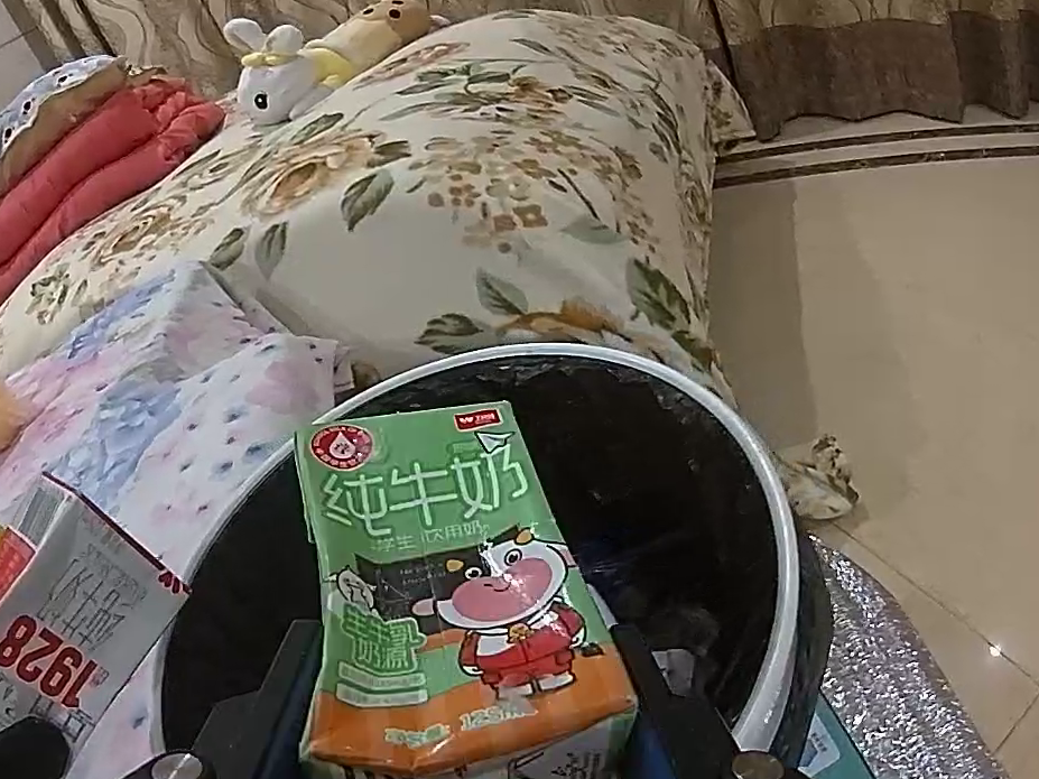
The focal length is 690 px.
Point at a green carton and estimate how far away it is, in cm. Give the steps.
Location: (455, 629)
Edges: (322, 636), (608, 612)
Size in pixels = √((608 − 322)² + (636 − 612)²) = 287 px
Actual size ≈ 4.5 cm
Depth = focal length × actual size ÷ size in pixels = 690 × 4.5 ÷ 287 = 10.8 cm
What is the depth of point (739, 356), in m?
0.94
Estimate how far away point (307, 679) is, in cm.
9.9
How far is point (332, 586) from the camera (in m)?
0.11
